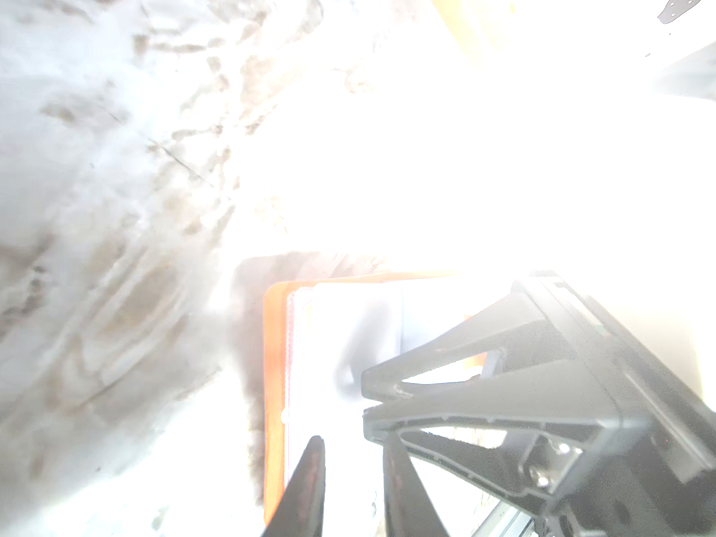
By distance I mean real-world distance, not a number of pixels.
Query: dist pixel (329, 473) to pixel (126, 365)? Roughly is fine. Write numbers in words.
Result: Four inches.
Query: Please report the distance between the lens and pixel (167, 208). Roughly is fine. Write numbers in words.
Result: Four inches.
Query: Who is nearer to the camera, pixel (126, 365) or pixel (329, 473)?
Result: Pixel (126, 365).
